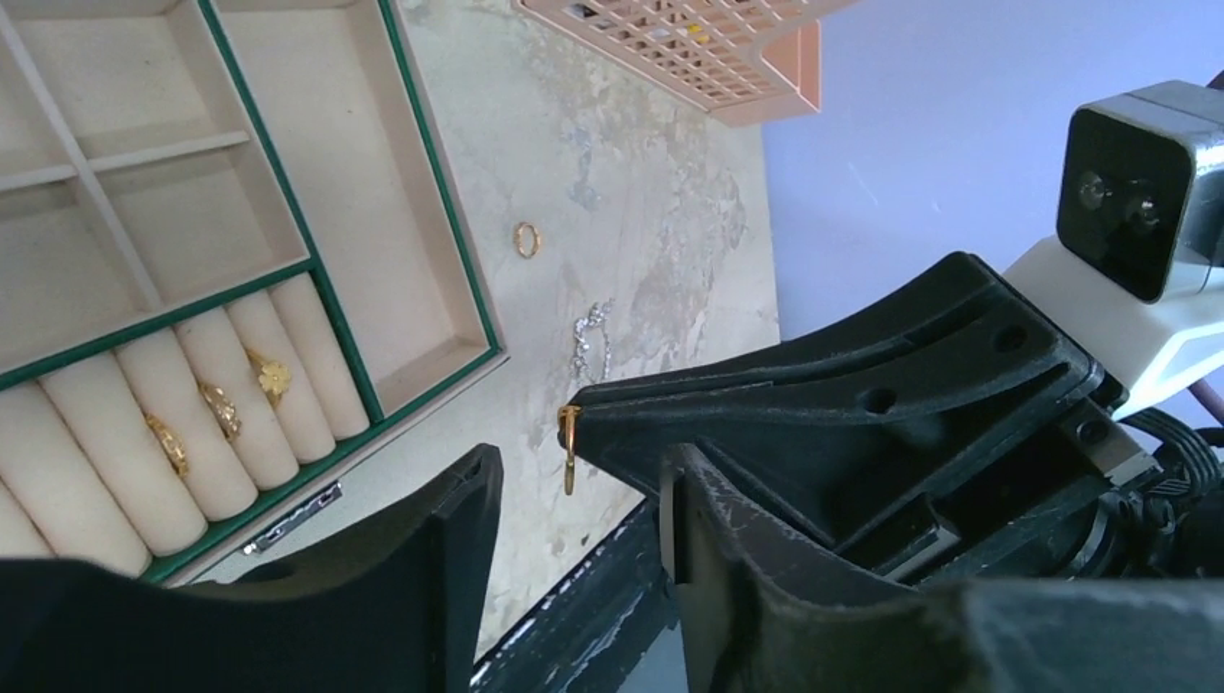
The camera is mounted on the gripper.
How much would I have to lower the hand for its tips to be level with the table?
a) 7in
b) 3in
a) 7in
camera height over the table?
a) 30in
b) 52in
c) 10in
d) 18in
c) 10in
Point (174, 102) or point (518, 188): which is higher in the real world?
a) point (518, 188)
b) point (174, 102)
b) point (174, 102)
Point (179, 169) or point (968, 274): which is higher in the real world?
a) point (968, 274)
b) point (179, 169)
a) point (968, 274)
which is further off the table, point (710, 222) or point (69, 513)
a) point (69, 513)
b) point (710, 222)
a) point (69, 513)
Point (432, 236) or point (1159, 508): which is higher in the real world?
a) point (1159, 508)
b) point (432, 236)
a) point (1159, 508)
